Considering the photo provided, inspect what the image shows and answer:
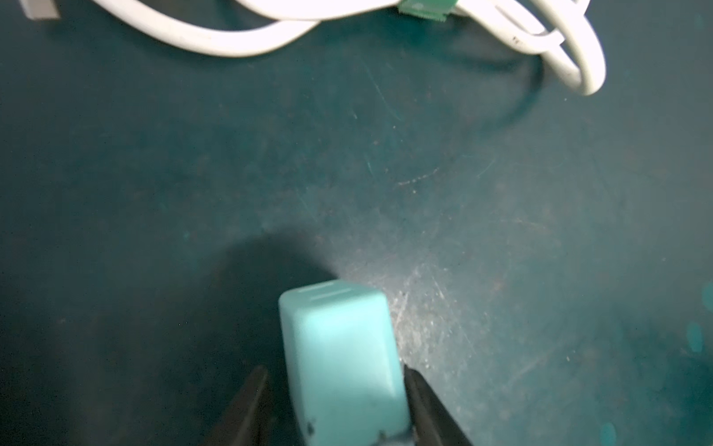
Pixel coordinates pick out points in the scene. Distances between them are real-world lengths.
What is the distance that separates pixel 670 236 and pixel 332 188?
0.672 feet

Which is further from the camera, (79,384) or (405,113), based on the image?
(405,113)

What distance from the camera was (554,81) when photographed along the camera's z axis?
162 millimetres

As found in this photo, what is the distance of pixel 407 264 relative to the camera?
0.125 meters

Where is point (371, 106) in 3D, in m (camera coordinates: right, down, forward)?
(0.006, -0.045, 0.124)

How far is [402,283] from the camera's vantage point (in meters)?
0.124

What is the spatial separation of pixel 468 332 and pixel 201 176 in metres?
0.122

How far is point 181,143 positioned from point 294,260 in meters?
0.054

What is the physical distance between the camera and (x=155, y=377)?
0.296ft

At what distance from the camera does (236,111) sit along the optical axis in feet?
0.342

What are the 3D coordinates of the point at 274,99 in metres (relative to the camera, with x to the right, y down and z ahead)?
(-0.031, -0.043, 0.109)

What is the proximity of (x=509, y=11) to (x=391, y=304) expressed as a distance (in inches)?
5.08

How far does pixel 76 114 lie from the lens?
0.086m

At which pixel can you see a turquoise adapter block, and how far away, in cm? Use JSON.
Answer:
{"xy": [339, 352], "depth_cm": 7.5}

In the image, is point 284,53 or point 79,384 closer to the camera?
point 79,384

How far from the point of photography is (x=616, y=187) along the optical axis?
0.174 m

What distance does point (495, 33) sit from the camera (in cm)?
13.2
